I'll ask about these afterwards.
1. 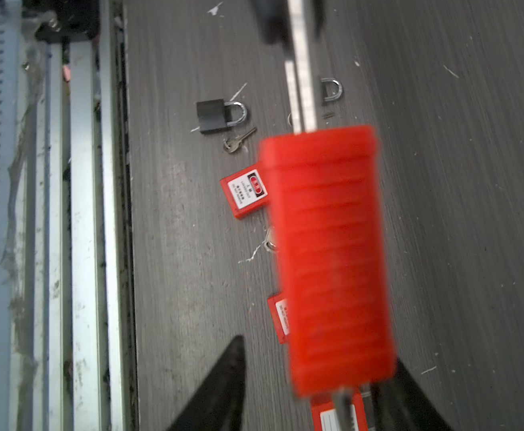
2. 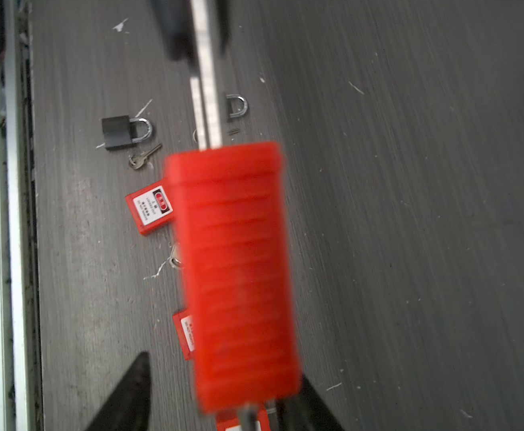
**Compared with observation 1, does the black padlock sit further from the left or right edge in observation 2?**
right

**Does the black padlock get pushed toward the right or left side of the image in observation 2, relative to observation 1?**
left

